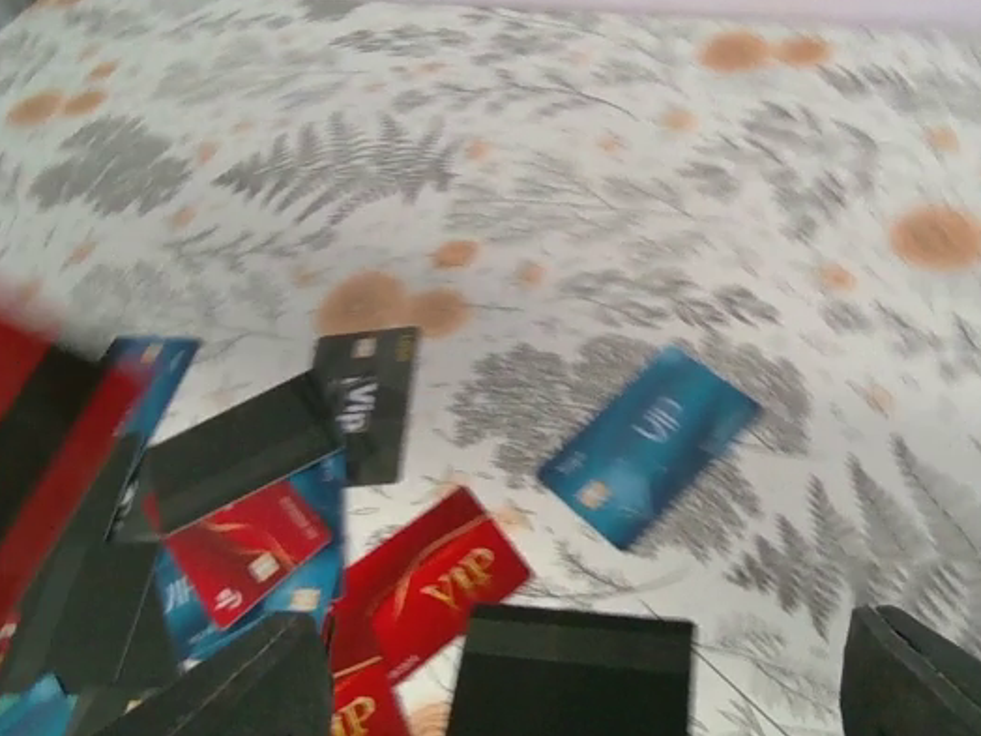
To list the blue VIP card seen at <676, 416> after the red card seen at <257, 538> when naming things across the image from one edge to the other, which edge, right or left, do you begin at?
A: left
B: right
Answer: A
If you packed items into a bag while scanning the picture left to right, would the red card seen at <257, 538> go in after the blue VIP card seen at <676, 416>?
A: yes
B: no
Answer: B
